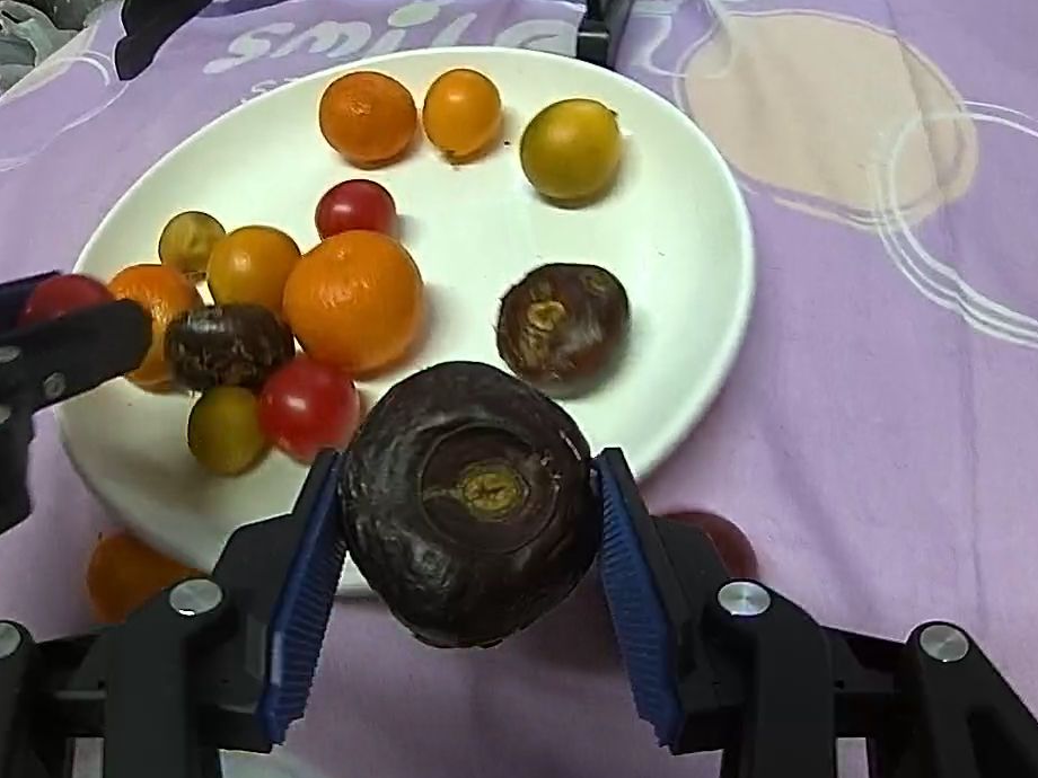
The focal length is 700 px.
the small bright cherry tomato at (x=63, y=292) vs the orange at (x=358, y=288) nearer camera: the small bright cherry tomato
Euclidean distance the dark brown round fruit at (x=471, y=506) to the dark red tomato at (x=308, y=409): 10 cm
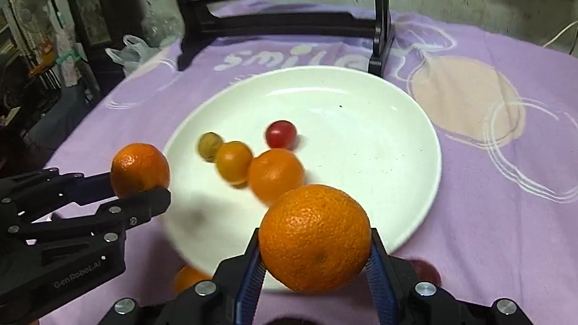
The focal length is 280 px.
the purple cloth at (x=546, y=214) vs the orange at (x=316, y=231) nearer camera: the orange
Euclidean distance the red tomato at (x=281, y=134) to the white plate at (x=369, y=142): 8 cm
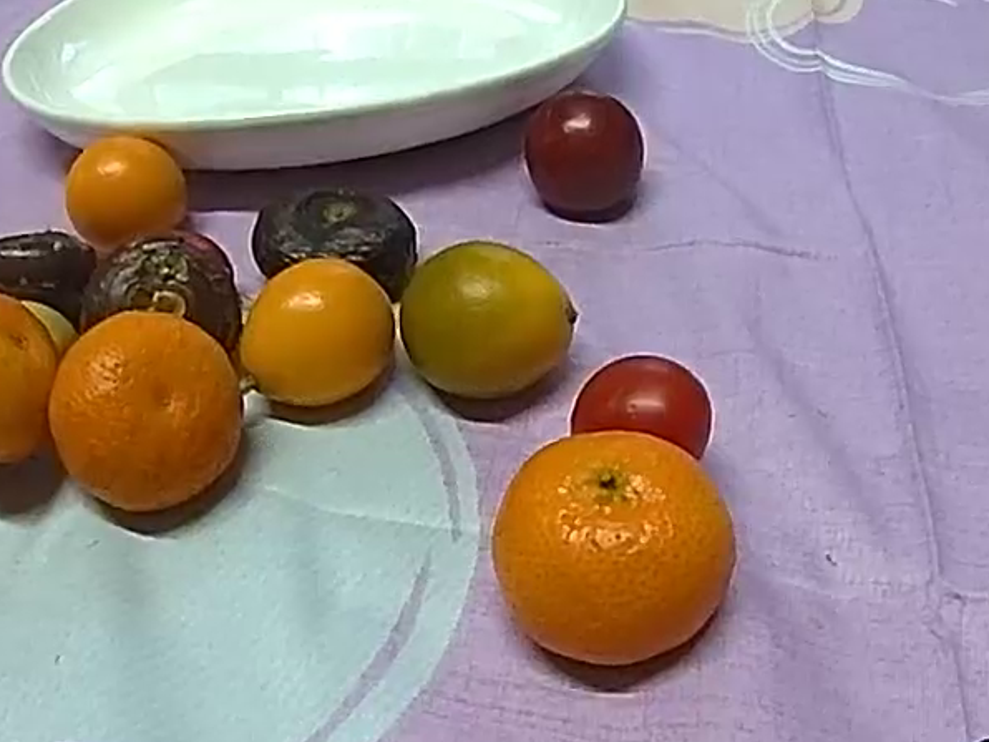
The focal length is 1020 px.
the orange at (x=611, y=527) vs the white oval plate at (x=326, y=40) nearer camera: the orange
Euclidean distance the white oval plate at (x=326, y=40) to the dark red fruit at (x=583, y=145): 19 cm
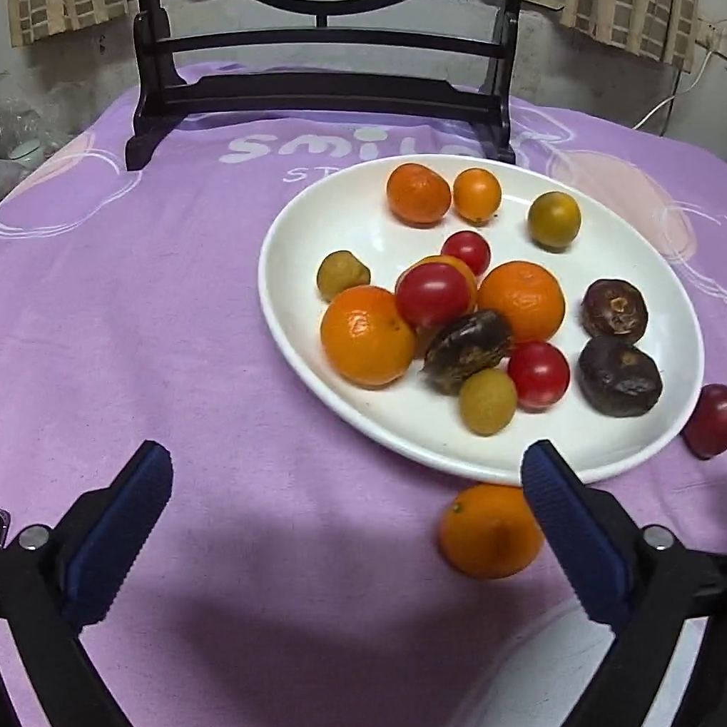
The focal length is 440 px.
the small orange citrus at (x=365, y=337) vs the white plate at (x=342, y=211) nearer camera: the small orange citrus
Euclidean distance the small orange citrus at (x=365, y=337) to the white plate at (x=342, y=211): 13 cm
